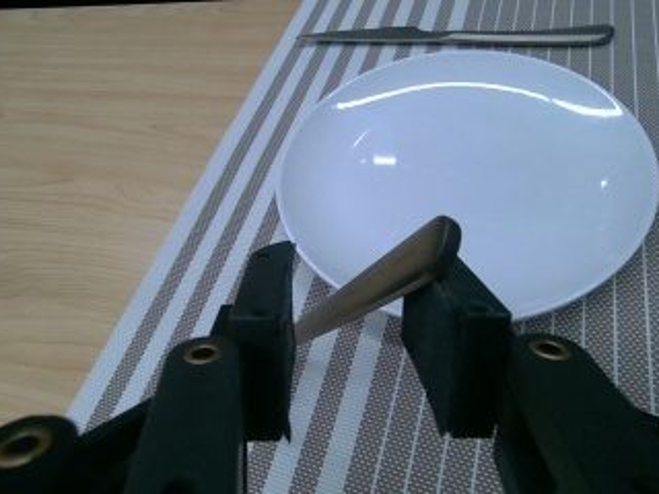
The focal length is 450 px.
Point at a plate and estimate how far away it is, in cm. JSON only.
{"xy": [480, 138], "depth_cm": 27.7}
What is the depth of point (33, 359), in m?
0.26
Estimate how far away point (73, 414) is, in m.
0.23
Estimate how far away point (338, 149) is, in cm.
29.0
